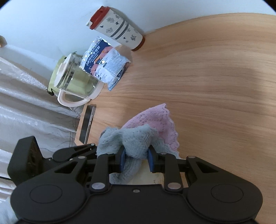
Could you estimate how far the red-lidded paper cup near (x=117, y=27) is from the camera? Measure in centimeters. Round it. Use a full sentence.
In this image, the depth of the red-lidded paper cup near (x=117, y=27) is roughly 29 cm.
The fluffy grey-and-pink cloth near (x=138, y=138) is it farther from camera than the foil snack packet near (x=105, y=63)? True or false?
False.
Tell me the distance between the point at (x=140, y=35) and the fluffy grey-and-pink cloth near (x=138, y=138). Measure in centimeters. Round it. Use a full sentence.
The segment joining the point at (x=140, y=35) and the fluffy grey-and-pink cloth near (x=138, y=138) has a length of 37 cm.
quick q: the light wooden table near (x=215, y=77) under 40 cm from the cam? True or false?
True.
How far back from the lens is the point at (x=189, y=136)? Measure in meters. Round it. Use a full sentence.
From the lens, the point at (x=189, y=136) is about 0.19 m away.
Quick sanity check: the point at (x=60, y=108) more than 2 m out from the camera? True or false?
False.
